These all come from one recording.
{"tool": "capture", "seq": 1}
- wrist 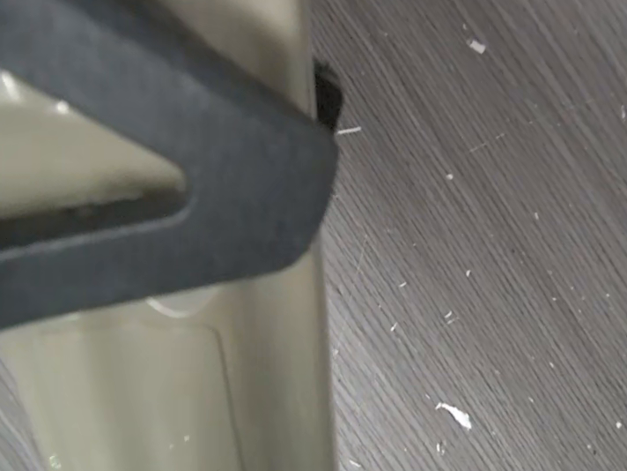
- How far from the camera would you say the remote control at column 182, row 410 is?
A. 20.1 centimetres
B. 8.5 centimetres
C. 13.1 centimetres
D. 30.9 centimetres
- B. 8.5 centimetres
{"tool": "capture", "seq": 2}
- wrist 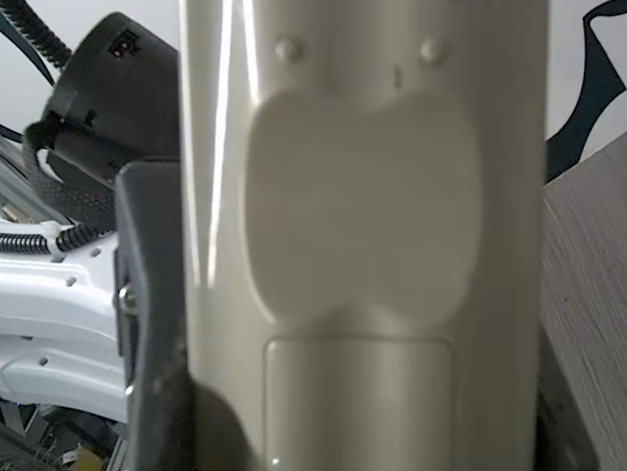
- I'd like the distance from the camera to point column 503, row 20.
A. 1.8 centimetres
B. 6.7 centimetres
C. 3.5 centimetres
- B. 6.7 centimetres
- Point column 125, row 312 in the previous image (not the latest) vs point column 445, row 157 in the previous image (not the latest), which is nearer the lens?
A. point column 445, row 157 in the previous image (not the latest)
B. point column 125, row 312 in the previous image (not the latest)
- B. point column 125, row 312 in the previous image (not the latest)
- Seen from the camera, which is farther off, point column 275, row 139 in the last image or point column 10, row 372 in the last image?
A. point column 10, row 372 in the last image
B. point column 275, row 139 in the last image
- A. point column 10, row 372 in the last image
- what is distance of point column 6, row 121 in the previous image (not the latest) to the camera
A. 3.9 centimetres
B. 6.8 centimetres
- B. 6.8 centimetres
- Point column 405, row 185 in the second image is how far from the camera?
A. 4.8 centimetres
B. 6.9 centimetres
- B. 6.9 centimetres
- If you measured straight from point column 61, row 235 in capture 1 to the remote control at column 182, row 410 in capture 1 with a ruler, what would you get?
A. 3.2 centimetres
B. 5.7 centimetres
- A. 3.2 centimetres
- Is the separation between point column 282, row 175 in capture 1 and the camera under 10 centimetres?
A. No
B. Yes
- B. Yes
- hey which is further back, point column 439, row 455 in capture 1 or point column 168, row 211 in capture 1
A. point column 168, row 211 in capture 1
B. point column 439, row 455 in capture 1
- B. point column 439, row 455 in capture 1
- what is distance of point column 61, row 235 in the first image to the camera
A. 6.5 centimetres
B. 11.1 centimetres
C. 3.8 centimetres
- A. 6.5 centimetres
